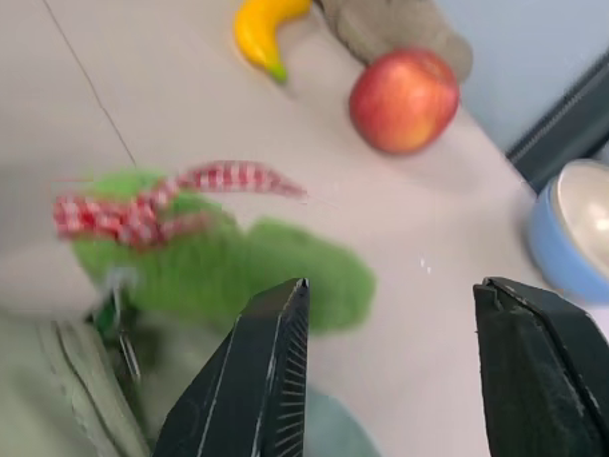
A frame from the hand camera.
(1) Checking: how far is pixel (x=581, y=290) from my camera right now?
Solution: 15.8 in
(2) Checking: how far is pixel (x=564, y=170) from my camera right now?
Solution: 16.6 in
(3) Checking: how far is pixel (x=512, y=328) from my camera right now?
Solution: 3.0 in
(4) Checking: how far is pixel (x=534, y=258) from my camera right now?
Solution: 17.2 in
(5) Checking: how far is pixel (x=462, y=151) from my camera right now?
Solution: 19.5 in
(6) Checking: how far is pixel (x=385, y=193) from my camera right now?
Solution: 16.4 in
(7) What's the z-distance of pixel (x=433, y=218) from the camera?
Solution: 16.7 in
(8) Distance, pixel (x=534, y=258) to pixel (x=512, y=328)?
Solution: 15.6 in
